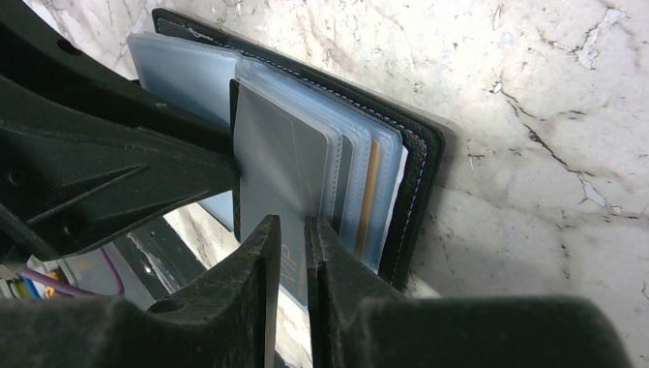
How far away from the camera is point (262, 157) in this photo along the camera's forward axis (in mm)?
160

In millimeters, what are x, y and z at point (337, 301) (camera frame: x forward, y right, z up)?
(74, 2, -21)

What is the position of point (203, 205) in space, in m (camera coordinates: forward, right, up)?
(0.236, -0.068, -0.012)

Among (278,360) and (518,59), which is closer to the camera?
(518,59)

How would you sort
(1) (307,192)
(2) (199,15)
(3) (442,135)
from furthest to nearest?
(2) (199,15) > (1) (307,192) > (3) (442,135)

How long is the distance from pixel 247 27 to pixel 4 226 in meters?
0.121

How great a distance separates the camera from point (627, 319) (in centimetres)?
10.1

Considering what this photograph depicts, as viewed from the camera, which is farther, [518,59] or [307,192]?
[307,192]

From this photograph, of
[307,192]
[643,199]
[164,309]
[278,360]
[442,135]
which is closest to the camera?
[164,309]

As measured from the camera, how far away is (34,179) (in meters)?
0.153

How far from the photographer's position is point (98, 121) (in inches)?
5.81

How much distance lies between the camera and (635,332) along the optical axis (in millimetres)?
100

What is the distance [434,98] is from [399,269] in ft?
0.191

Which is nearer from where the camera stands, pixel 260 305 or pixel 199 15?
pixel 260 305

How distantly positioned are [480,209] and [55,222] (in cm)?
15.6

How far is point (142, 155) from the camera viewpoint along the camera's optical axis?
15.5 cm

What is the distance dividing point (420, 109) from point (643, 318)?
73 millimetres

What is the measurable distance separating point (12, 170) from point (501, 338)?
170 mm

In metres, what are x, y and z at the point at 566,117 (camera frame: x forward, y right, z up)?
(0.094, 0.054, 0.015)

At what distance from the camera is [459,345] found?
3.2 centimetres

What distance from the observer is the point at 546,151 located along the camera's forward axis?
3.92 inches

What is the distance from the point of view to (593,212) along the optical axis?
0.319 ft

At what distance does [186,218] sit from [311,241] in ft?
0.577
